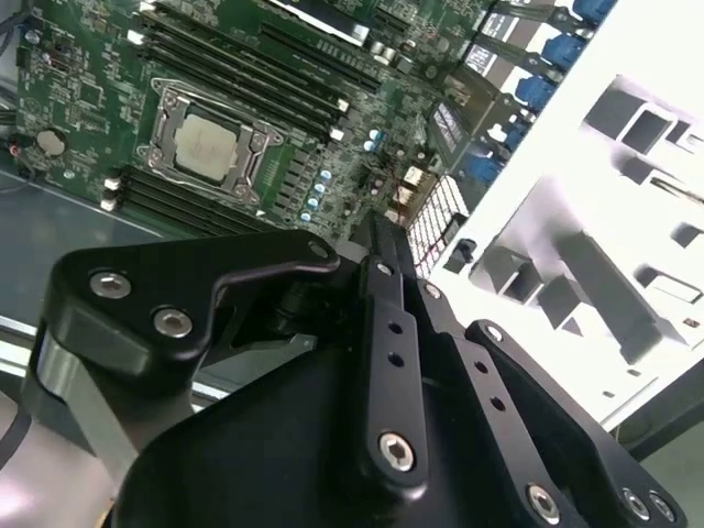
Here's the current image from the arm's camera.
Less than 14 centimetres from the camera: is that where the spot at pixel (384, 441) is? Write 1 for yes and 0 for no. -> 1
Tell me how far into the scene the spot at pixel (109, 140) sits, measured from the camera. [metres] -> Around 0.341 metres
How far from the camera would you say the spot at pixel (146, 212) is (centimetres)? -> Around 37.1 centimetres
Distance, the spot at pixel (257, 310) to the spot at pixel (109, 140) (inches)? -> Around 12.0 inches
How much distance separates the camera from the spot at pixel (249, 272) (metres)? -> Around 0.095 metres
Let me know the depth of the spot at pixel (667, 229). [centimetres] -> Around 37.6 centimetres
